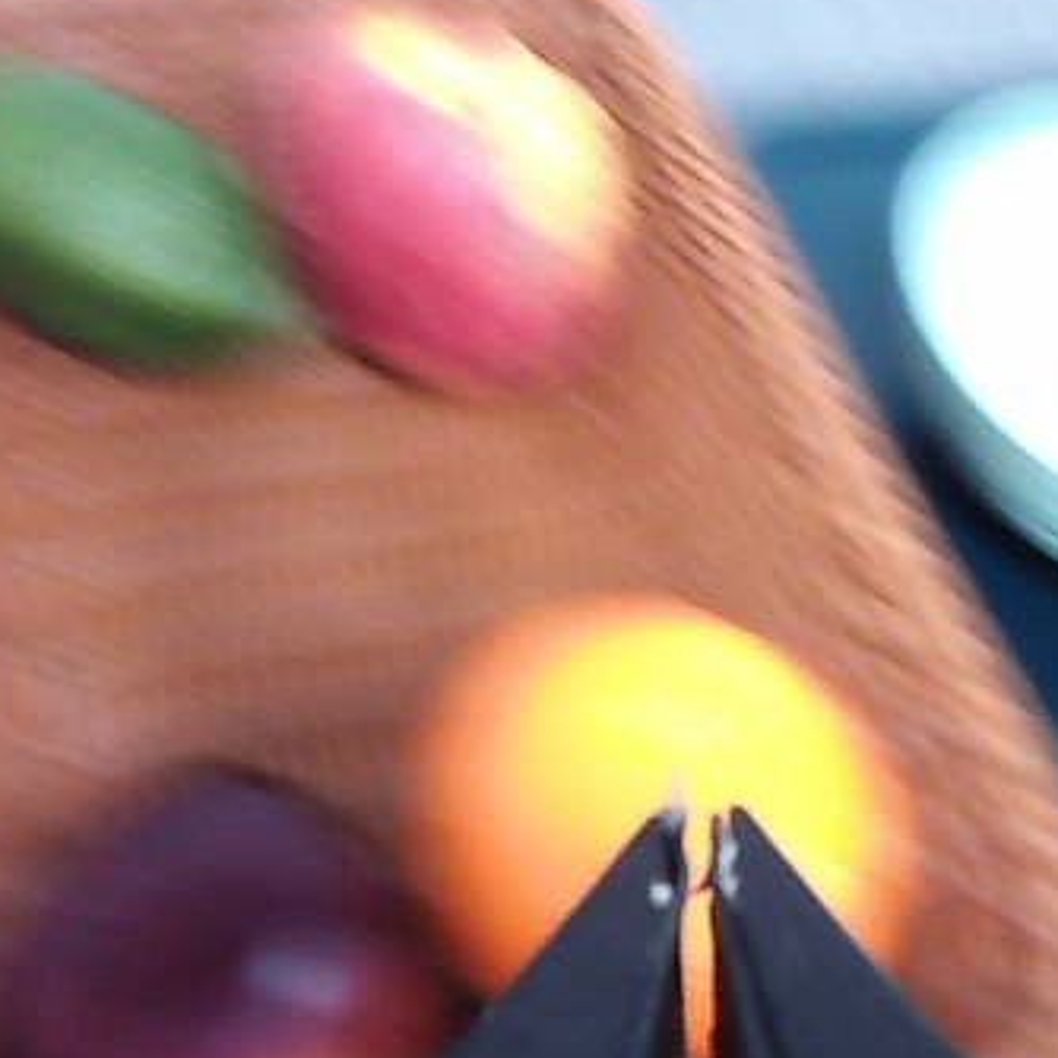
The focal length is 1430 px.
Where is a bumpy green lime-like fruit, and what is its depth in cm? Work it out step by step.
Pixel: (77, 201)
Opposite edges: (42, 328), (151, 110)
Span in pixels = √((151 − 42)² + (328 − 110)²) = 244 px
Physical span ≈ 5.3 cm
Distance from the camera = focal length × physical span ÷ span in pixels = 1430 × 5.3 ÷ 244 = 31.1 cm
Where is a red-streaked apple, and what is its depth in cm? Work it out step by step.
Pixel: (451, 178)
Opposite edges: (446, 20), (446, 388)
Span in pixels = 388 − 20 = 368 px
Physical span ≈ 8.1 cm
Distance from the camera = focal length × physical span ÷ span in pixels = 1430 × 8.1 ÷ 368 = 31.5 cm
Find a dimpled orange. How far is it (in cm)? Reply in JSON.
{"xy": [603, 707], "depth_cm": 23.3}
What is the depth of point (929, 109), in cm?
45.3
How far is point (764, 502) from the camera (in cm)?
29.5
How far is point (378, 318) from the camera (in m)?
0.314
